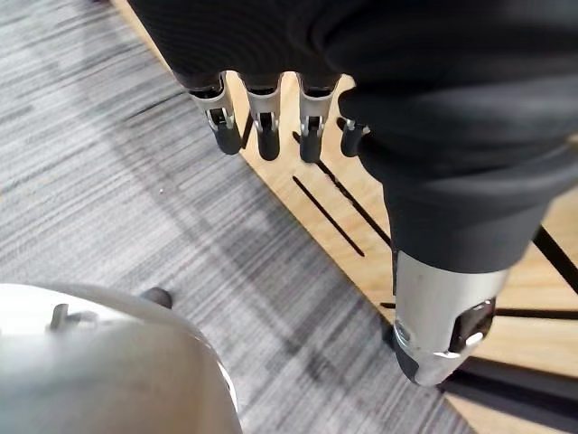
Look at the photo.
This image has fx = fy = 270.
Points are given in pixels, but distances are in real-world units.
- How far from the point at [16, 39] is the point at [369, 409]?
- around 108.7 cm
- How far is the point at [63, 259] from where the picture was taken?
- around 47.0 cm
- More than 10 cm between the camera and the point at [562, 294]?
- yes
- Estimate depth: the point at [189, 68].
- around 7.9 cm
